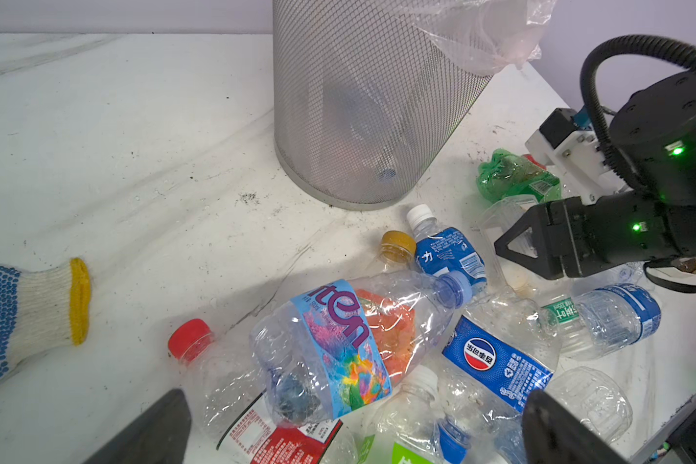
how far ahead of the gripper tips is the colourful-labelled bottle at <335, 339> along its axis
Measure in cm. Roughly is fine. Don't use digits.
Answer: twelve centimetres
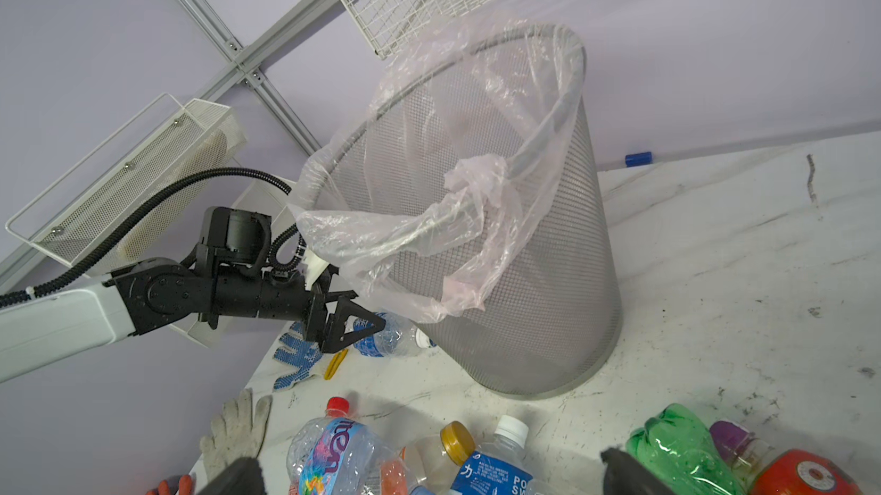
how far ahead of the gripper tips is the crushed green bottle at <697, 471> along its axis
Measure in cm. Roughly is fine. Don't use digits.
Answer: ten centimetres
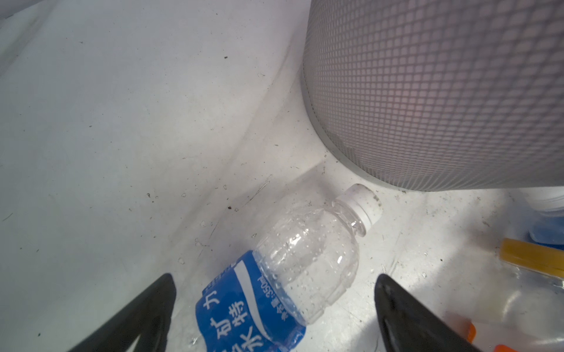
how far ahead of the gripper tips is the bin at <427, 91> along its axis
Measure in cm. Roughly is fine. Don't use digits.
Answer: two centimetres
